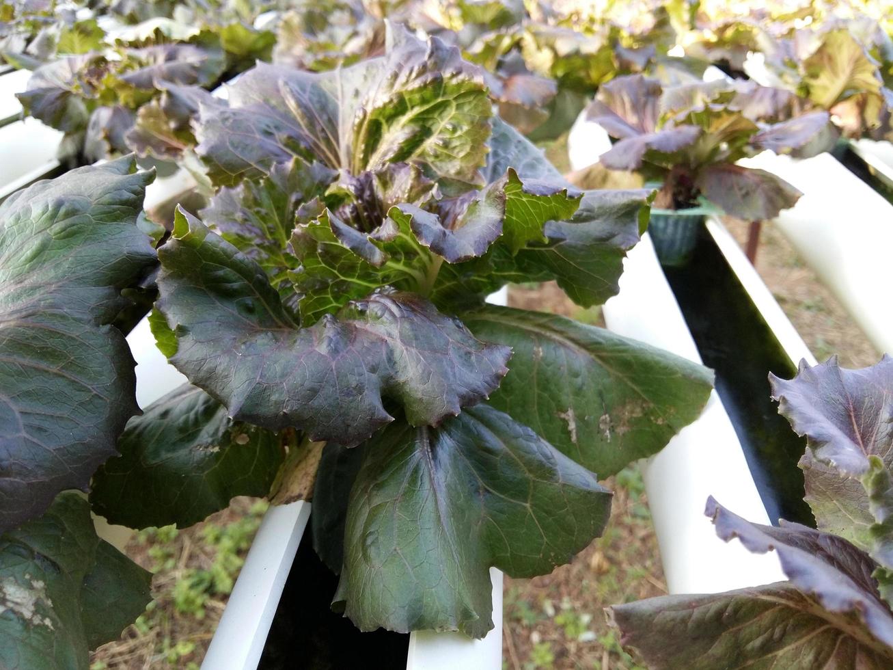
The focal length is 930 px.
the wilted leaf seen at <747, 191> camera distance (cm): 77
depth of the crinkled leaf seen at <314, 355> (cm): 43
